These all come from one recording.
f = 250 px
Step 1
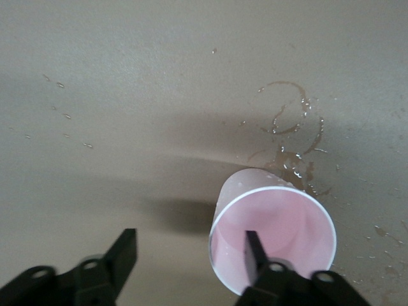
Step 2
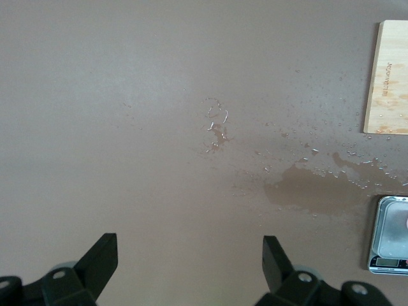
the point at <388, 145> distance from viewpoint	57.5 centimeters.
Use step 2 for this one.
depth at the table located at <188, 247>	63.4 centimeters.
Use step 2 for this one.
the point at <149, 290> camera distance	65.9 centimeters.
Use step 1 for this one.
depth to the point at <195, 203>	23.0 centimeters.
